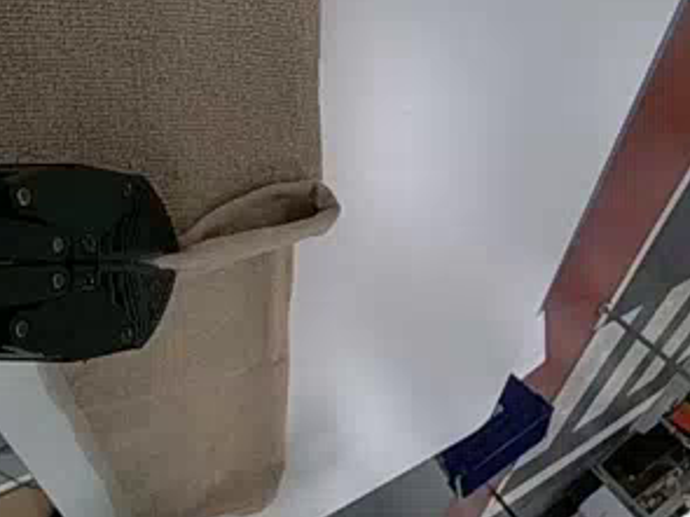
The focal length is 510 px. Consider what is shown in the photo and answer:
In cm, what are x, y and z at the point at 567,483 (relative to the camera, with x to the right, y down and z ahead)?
(314.3, 318.2, 709.0)

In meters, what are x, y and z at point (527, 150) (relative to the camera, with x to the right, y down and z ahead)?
(0.164, -0.097, 0.456)

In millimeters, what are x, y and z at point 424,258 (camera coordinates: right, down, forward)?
(74, 0, 474)

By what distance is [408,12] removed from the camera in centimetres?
30.6

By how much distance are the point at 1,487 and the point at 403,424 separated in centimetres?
140.0

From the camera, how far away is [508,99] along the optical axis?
40.1 cm

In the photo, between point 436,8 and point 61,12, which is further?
point 436,8

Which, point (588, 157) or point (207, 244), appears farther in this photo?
point (588, 157)

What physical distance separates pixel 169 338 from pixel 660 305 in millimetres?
4663

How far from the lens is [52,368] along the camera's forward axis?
1.058ft

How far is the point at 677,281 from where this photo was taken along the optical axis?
3.98 metres

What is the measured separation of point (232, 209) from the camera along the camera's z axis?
1.010ft

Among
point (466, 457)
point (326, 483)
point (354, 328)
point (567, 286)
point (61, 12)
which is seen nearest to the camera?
point (61, 12)

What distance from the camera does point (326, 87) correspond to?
309 mm

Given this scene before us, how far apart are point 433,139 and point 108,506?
0.43 metres

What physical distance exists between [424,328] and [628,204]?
114.02 inches

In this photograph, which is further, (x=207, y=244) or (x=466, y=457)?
(x=466, y=457)

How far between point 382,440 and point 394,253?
354 mm

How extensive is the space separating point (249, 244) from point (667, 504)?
9417 millimetres

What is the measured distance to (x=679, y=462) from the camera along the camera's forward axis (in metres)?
7.56

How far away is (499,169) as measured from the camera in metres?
0.45

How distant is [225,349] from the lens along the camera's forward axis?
1.261ft

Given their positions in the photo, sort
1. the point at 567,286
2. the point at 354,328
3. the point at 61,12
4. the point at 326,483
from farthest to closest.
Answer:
the point at 567,286
the point at 326,483
the point at 354,328
the point at 61,12
